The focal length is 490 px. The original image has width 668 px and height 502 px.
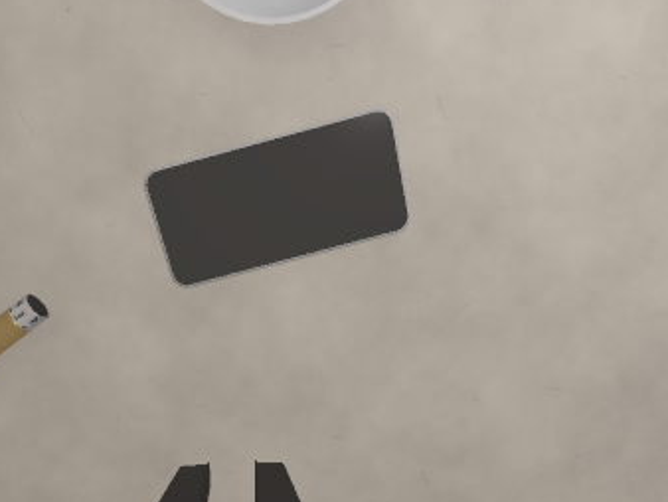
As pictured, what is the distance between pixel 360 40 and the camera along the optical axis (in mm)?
306

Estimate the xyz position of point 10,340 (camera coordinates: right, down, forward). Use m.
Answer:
(-0.194, 0.053, 0.265)

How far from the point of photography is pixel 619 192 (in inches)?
13.39

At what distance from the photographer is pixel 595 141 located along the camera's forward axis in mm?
335

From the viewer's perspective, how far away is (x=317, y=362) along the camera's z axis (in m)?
0.314

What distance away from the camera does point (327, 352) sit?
0.315m

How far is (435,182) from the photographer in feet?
1.048

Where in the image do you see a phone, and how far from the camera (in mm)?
(279, 198), 295 mm

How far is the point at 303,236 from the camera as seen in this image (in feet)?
0.981

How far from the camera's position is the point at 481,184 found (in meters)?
0.325
